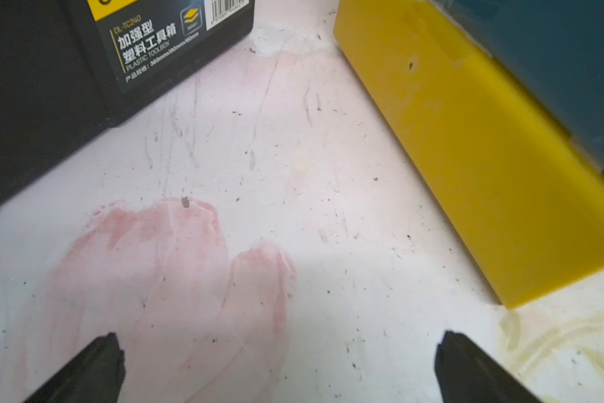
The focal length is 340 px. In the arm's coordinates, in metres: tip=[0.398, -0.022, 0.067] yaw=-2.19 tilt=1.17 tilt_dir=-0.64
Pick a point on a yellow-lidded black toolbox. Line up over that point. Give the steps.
Yellow-lidded black toolbox: at (148, 1)
Spot straight below the gripper: (273, 388)
Offset right in the image ≈ -0.067 m
Offset up in the image ≈ 0.142 m
Image right, in the arm's axes = (cos(yaw), sin(yaw)) = (cos(-2.19), sin(-2.19)) = (-0.580, -0.814)
Image up, in the arm's axes = (-sin(yaw), cos(yaw)) = (0.814, -0.580)
Move = offset right · image right + offset up · image up = -0.067 · (-0.580, -0.814) + 0.142 · (0.814, -0.580) = (0.154, -0.028) m
New position = tip + move = (0.398, -0.022) + (0.154, -0.028) = (0.552, -0.050) m
Length of the move = √(0.154² + (-0.028)²) = 0.157 m
Lined up before moving (within 0.02 m)? 0.157 ≥ 0.02, so no
